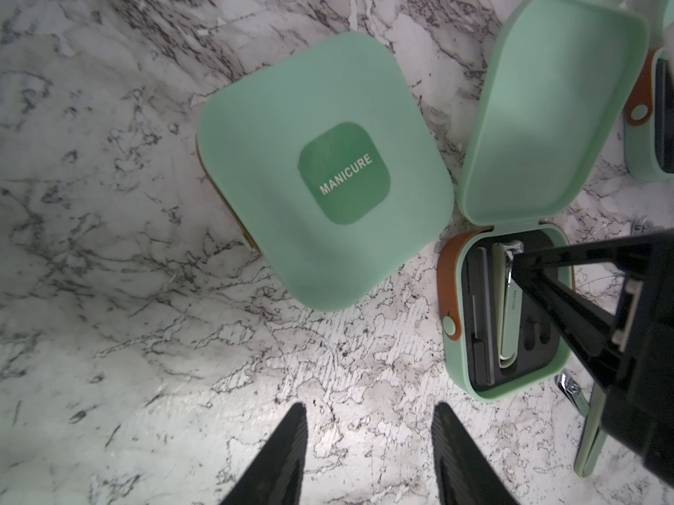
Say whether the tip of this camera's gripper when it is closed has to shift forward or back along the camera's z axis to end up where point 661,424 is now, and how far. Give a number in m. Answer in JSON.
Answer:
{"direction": "back", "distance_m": 0.023}

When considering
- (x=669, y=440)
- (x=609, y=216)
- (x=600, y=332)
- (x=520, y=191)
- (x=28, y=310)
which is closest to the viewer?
(x=669, y=440)

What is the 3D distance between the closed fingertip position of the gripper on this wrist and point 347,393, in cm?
7.7

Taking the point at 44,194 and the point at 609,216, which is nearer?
the point at 44,194

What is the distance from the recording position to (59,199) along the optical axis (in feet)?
0.426

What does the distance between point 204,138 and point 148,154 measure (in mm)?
38

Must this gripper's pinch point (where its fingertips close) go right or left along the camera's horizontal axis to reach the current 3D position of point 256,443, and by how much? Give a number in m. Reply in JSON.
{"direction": "left", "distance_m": 0.051}

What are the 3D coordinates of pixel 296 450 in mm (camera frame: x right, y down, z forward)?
(-11, 54, 82)

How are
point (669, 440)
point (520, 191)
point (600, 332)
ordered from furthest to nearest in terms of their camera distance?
point (520, 191) → point (600, 332) → point (669, 440)

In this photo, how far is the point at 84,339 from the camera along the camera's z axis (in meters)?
0.133

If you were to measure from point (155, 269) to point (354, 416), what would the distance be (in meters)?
0.130

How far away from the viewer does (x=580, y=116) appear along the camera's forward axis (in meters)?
0.150

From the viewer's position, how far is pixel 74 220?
0.131 meters

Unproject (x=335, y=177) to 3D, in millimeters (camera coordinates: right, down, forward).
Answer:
(0, -33, 132)

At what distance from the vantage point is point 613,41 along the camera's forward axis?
5.22 inches

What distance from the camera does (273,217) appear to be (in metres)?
0.126

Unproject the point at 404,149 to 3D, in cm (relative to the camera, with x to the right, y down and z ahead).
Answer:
(3.5, -4.9, 14.1)

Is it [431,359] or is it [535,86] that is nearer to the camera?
[535,86]

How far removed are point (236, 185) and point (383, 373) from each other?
0.427 ft

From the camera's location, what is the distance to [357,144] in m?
0.135

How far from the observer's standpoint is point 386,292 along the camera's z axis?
17.2 cm

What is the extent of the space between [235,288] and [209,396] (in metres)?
0.052

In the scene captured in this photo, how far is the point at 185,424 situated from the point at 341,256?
0.357 feet

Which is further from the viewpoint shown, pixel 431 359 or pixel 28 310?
pixel 431 359

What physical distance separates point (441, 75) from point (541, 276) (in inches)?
5.20

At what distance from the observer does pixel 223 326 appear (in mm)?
148

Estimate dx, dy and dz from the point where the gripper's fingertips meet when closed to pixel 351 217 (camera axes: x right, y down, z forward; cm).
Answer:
(-0.2, -6.7, 4.1)
